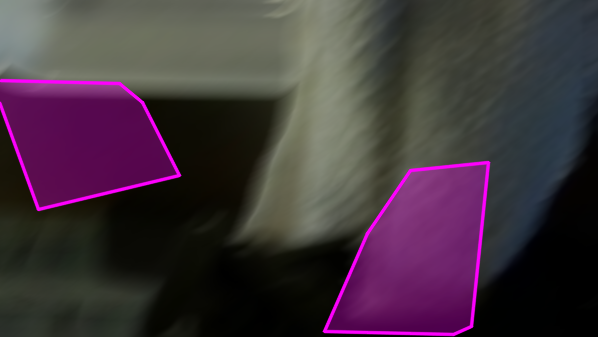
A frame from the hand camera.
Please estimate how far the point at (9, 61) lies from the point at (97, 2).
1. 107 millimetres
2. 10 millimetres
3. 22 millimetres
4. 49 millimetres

1.

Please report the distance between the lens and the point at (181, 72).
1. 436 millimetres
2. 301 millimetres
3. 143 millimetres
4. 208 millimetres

1.

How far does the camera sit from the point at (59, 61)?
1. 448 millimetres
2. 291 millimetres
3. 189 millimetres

1.

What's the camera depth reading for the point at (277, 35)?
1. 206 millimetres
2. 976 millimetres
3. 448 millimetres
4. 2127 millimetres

3.

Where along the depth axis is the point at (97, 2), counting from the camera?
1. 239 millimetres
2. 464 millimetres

2.

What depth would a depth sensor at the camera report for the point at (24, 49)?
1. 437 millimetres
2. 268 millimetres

1.

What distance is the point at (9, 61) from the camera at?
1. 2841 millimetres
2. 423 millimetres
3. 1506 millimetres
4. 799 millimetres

2.

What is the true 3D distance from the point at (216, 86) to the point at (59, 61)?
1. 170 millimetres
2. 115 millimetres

1.

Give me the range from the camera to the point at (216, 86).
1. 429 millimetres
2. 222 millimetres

1.

